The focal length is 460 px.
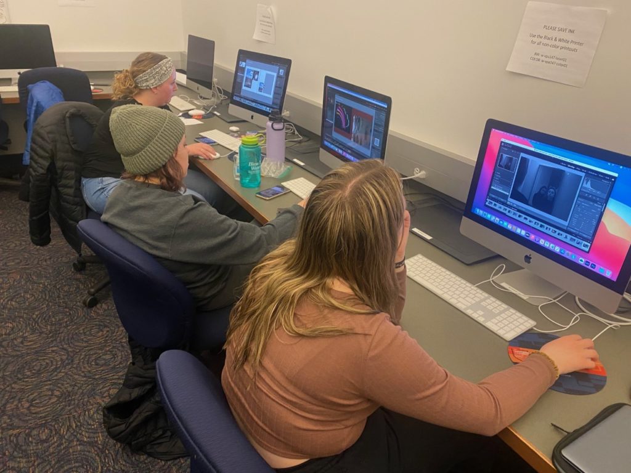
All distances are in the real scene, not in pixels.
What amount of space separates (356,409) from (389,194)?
421 millimetres

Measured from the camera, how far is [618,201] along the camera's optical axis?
1054mm

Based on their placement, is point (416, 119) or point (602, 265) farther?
point (416, 119)

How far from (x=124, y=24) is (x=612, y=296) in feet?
13.1

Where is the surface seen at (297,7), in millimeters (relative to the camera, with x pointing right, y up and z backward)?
(-101, 1274, -2570)

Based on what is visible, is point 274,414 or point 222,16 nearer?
point 274,414

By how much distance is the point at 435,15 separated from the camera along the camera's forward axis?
1.79 m

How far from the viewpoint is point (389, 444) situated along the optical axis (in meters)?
1.05

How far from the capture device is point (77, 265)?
8.29ft

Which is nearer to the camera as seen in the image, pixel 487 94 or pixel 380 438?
pixel 380 438

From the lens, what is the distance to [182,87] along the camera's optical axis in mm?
3555

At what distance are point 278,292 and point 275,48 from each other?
234 centimetres

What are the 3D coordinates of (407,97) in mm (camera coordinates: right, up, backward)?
(399, 606, -2014)

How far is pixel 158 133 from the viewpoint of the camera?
1.37 m

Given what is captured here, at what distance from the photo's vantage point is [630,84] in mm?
1290

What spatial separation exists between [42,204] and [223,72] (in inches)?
71.4

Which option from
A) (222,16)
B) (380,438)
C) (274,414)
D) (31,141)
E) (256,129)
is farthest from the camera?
(222,16)

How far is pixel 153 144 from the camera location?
136 cm

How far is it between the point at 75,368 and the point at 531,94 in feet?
6.66

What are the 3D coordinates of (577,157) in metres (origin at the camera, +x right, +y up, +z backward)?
(0.63, 0.19, -1.12)

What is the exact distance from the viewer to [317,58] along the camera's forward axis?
2512 millimetres

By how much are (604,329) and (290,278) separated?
2.76ft

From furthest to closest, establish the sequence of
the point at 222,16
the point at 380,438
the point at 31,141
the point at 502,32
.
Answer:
the point at 222,16 > the point at 31,141 > the point at 502,32 > the point at 380,438
